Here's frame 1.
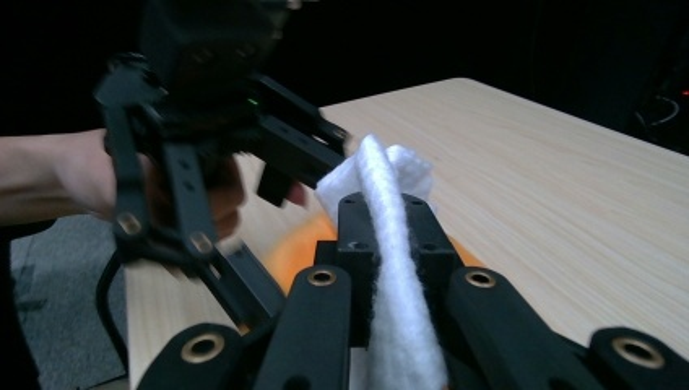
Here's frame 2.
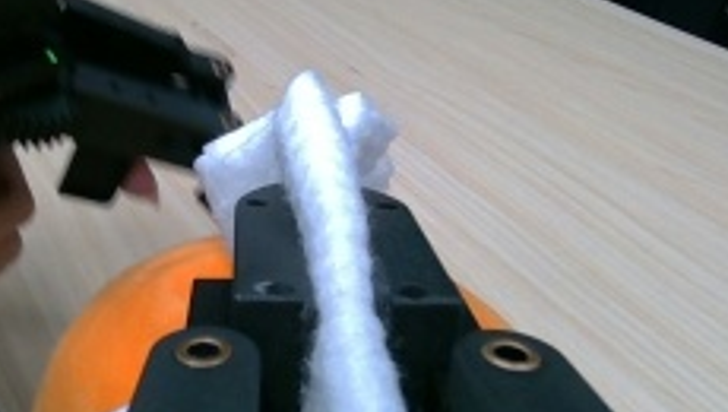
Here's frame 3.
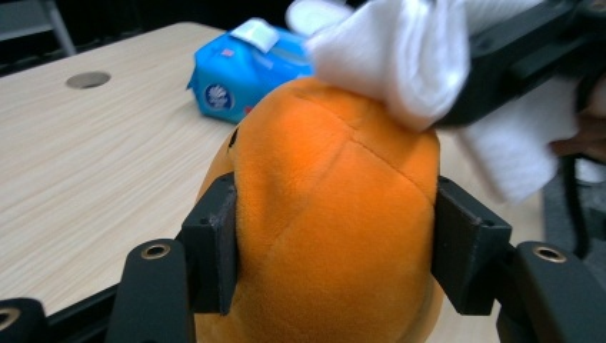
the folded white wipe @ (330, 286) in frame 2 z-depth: 0.08 m
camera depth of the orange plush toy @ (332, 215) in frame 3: 0.07 m
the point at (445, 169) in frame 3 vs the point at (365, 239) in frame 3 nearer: the point at (365, 239) in frame 3
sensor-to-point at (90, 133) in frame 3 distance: 0.31 m
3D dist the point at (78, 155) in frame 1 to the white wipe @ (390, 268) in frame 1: 0.18 m
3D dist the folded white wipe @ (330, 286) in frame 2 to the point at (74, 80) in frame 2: 0.11 m
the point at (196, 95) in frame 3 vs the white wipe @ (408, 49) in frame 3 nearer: the white wipe @ (408, 49) in frame 3
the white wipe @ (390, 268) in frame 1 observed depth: 0.08 m
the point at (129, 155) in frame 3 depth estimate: 0.29 m
